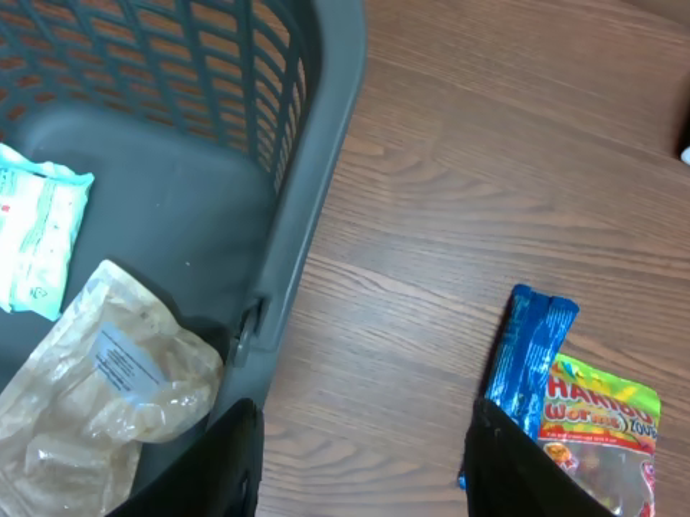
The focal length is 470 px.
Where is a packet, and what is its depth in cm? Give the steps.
Pixel: (9, 264)
Opposite edges: (0, 306), (35, 164)
Apparent size = √((35 - 0)² + (306 - 164)²) = 146 px
True size ≈ 11.9 cm
Depth = focal length · true size / apparent size = 470 · 11.9 / 146 = 38.3 cm
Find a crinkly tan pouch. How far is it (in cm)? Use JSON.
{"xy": [112, 388], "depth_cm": 34.8}
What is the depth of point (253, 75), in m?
0.278
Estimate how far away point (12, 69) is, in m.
0.342
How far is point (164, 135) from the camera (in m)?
0.411
